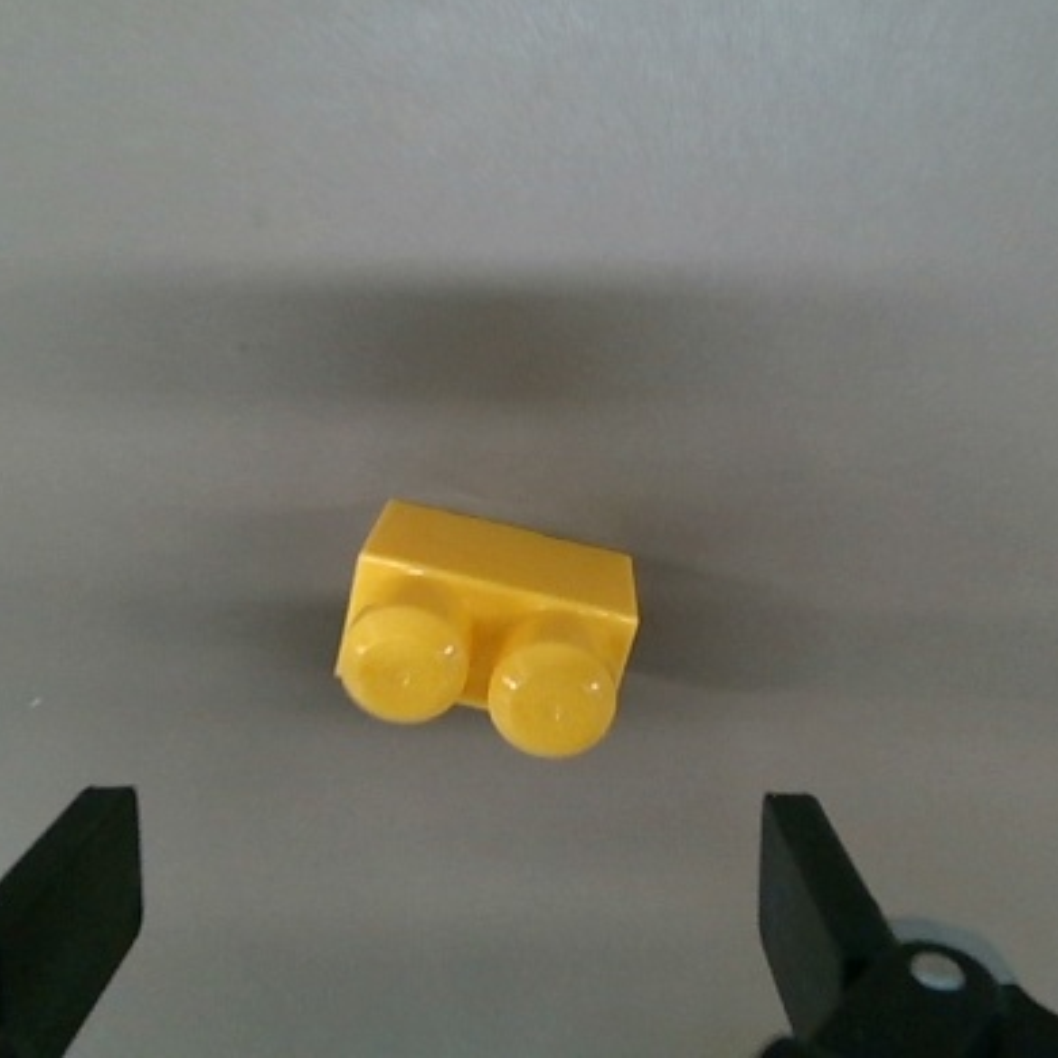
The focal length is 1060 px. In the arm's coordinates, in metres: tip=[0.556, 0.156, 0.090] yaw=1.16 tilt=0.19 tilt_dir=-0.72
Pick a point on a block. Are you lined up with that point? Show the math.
Block: at (473, 611)
Where the gripper would land: (488, 637)
Offset right in the picture ≈ -0.003 m
Offset up in the picture ≈ 0.003 m
Picture right, in the arm's axes = (cos(yaw), sin(yaw)) = (cos(1.16), sin(1.16)) = (0.399, 0.917)
Picture up, in the arm's axes = (-sin(yaw), cos(yaw)) = (-0.917, 0.399)
Move = offset right * picture right + offset up * picture up = -0.003 * (0.399, 0.917) + 0.003 * (-0.917, 0.399) = (-0.004, -0.002) m
Target = tip + move = (0.556, 0.156) + (-0.004, -0.002) = (0.552, 0.154) m
Distance to move = sqrt((-0.004)^2 + (-0.002)^2) = 0.004 m
Lined up (within 0.02 m)? 0.004 < 0.02, so yes
